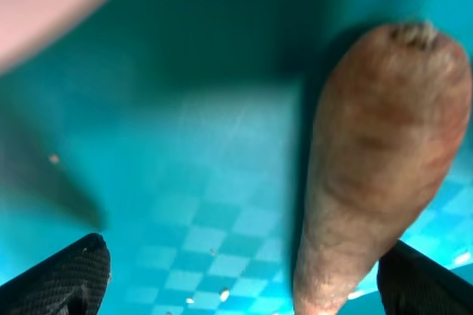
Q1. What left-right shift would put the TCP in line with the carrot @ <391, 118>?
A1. Approximately 0.024 metres to the right.

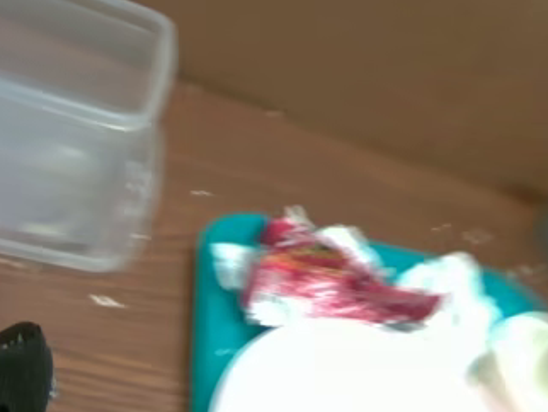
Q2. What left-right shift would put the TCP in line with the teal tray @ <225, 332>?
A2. Approximately 0.054 metres to the left.

